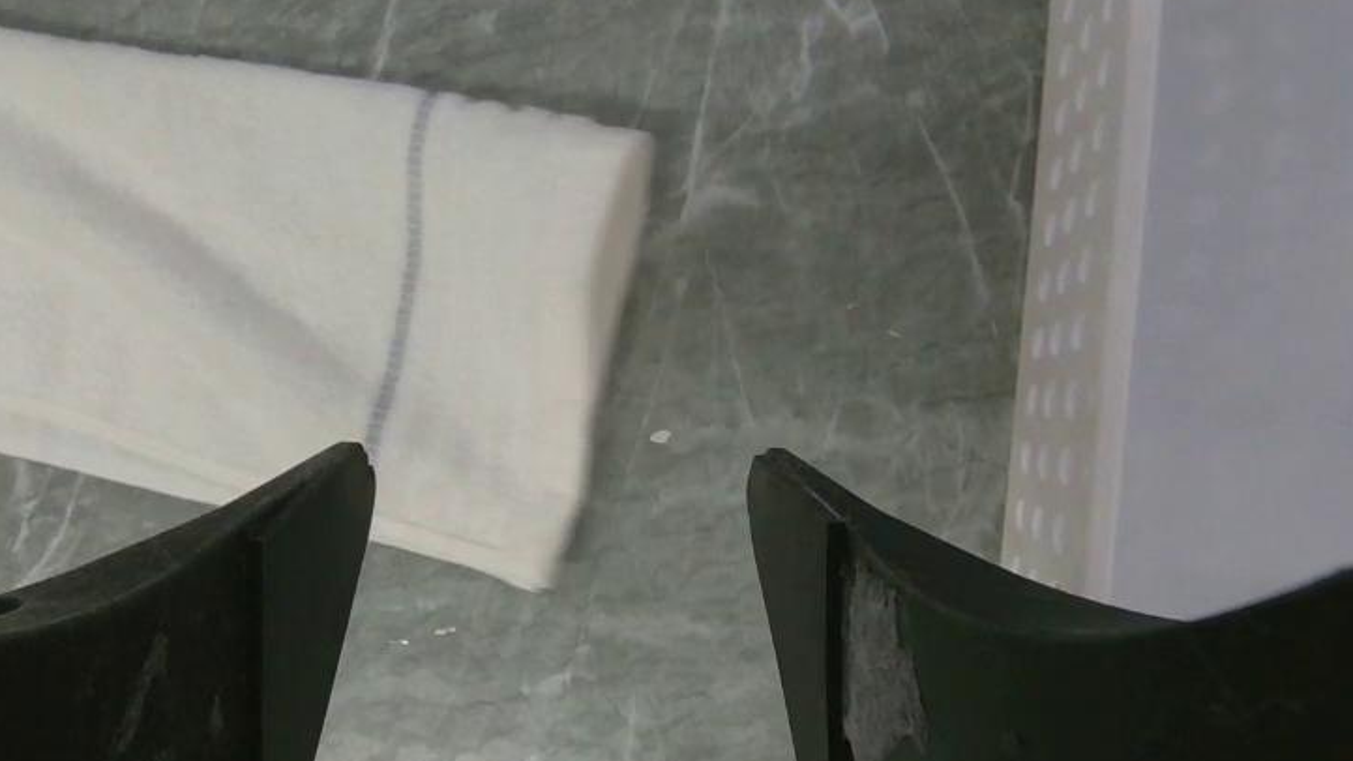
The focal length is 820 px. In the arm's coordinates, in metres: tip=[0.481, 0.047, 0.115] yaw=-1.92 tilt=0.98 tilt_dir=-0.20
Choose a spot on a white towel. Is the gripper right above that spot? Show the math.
White towel: pixel (158, 267)
Spot straight below the gripper: (650, 456)
Gap right in the image ≈ -0.179 m
Gap up in the image ≈ 0.068 m
Image right, in the arm's axes = (cos(yaw), sin(yaw)) = (cos(-1.92), sin(-1.92)) = (-0.342, -0.940)
Image up, in the arm's axes = (-sin(yaw), cos(yaw)) = (0.940, -0.342)
Move = gap right * image right + gap up * image up = -0.179 * (-0.342, -0.940) + 0.068 * (0.940, -0.342) = (0.125, 0.145) m
New position = tip + move = (0.481, 0.047) + (0.125, 0.145) = (0.606, 0.192) m
Length of the move = sqrt(0.125^2 + 0.145^2) = 0.191 m
Lined up (within 0.02 m)? 0.191 >= 0.02, so no
